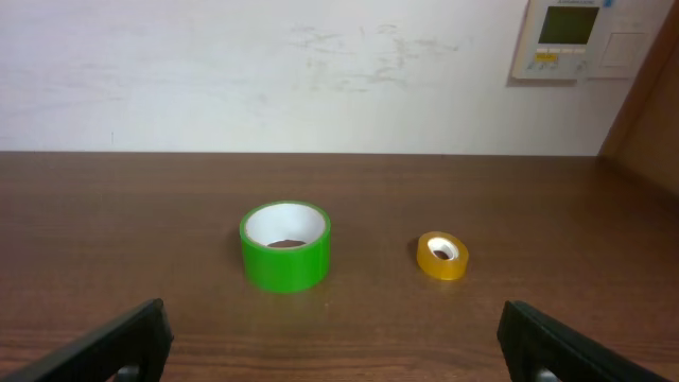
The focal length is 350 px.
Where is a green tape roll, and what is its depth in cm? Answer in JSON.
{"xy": [283, 270], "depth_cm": 31.7}
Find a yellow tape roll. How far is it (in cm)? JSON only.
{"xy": [441, 249], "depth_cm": 38.2}
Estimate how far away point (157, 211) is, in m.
0.451
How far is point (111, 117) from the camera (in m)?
0.586
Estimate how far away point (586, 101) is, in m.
0.615
